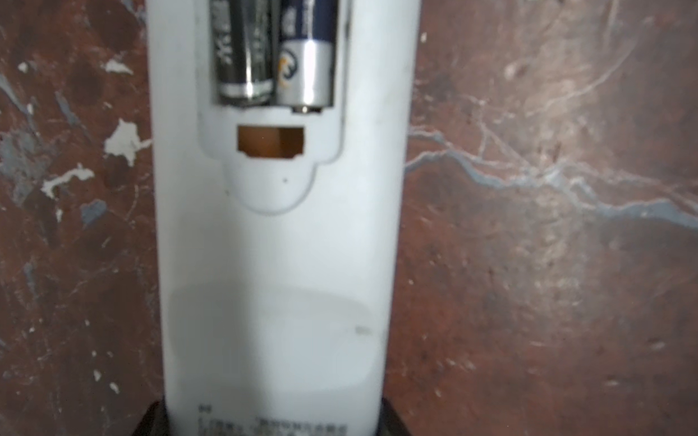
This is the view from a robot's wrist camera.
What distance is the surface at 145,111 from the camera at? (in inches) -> about 3.2 inches
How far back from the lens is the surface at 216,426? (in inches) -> about 3.1 inches
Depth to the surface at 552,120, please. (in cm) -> about 8.4 centimetres
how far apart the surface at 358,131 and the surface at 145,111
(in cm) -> about 5.3 centimetres
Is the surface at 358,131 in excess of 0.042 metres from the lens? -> yes
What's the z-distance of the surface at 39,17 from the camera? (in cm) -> about 7.6 centimetres
